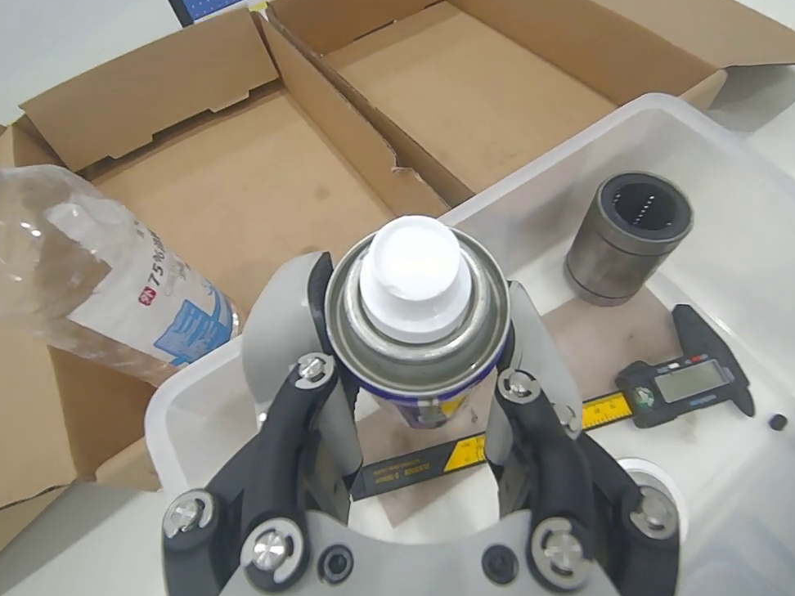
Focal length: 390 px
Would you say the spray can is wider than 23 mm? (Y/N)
Y
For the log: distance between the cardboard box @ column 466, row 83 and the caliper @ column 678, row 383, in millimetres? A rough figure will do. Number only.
310
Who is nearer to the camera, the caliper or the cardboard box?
caliper
